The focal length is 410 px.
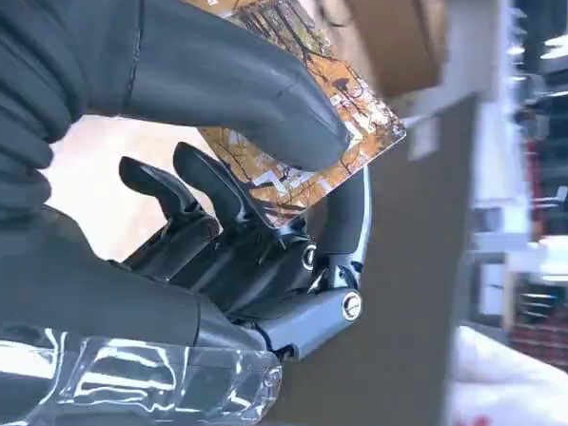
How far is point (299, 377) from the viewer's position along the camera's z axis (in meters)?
0.37

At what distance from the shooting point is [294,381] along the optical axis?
37.5cm

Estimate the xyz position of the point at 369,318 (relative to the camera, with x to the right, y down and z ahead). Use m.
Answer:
(0.075, 0.092, 0.351)

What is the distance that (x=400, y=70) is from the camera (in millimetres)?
791

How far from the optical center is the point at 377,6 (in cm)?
71.1

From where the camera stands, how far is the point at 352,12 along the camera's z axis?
2.409 feet

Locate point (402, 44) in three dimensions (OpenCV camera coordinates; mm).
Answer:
(222, -315, 746)

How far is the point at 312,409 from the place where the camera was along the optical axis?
0.34m

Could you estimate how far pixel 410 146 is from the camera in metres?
0.48

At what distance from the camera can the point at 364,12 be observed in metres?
0.73

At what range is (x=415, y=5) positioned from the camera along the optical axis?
686 millimetres
